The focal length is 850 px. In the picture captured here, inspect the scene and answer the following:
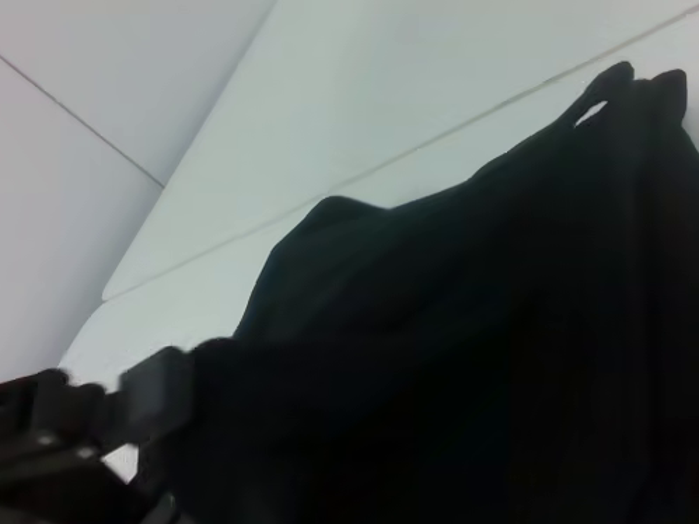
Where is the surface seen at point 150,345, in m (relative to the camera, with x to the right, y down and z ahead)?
(-0.163, 0.068, 0.695)

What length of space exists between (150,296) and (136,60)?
1.301 feet

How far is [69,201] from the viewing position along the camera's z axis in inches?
38.18

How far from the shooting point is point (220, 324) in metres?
0.61

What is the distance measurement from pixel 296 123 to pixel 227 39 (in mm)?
422

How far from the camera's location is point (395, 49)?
69.9 centimetres

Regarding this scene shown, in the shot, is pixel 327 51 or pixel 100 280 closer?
pixel 327 51

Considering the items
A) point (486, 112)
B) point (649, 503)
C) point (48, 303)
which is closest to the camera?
point (649, 503)

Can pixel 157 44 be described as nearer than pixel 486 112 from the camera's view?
No

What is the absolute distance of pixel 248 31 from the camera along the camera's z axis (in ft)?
3.83

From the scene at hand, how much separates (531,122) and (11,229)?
0.66 meters

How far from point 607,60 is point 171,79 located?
2.445 feet

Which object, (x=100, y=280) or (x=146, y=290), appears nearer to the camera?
(x=146, y=290)

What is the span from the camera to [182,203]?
2.965 ft

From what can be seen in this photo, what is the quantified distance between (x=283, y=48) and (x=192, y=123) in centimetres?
16.5

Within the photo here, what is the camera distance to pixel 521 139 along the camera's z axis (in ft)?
1.48

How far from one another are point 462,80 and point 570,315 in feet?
0.91

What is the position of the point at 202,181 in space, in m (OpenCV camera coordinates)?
(-0.157, -0.086, 0.902)

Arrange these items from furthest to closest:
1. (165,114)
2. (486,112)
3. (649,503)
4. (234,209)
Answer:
(165,114)
(234,209)
(486,112)
(649,503)

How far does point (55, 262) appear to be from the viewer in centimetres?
94.9

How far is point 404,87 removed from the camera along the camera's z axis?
630 millimetres

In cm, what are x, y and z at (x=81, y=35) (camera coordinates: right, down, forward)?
(-31.8, -26.9, 101.3)

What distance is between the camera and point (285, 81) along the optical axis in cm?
90.2
